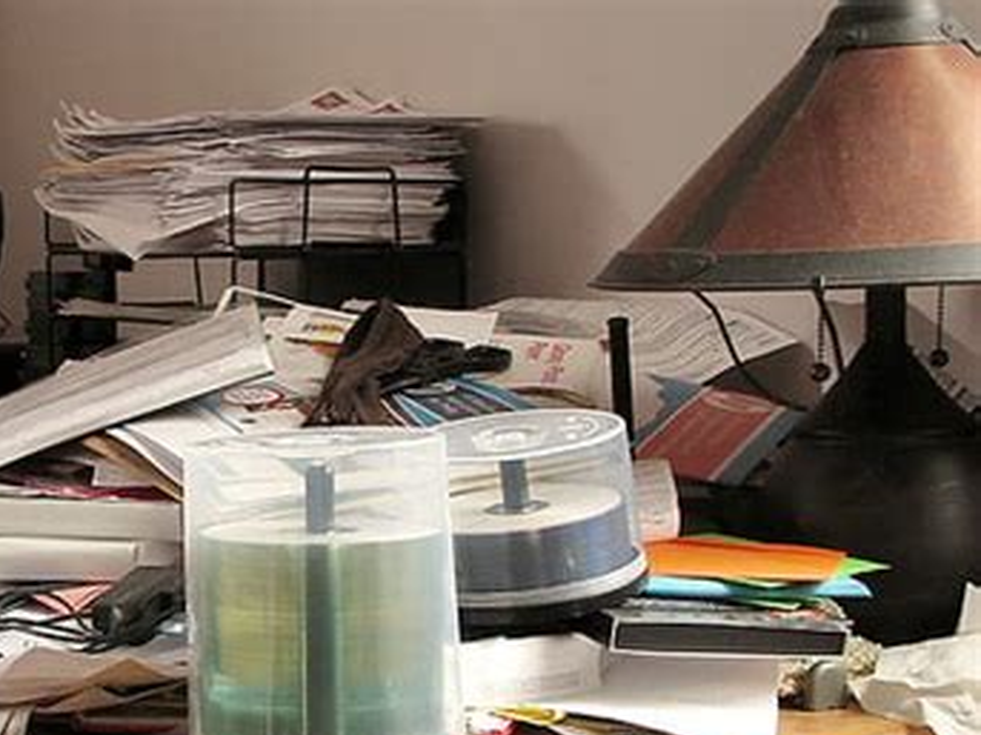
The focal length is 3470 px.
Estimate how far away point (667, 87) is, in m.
2.387
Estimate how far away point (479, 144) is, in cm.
257.7
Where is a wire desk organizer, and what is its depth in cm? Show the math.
Position in the image: (287, 250)
Opposite edges: (41, 284), (464, 221)
Span in pixels = √((464 − 41)² + (284 − 221)²) = 428 px
True span ≈ 31.3 cm
Depth = focal length × true span / span in pixels = 3470 × 31.3 / 428 = 253.8 cm
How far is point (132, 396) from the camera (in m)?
2.007
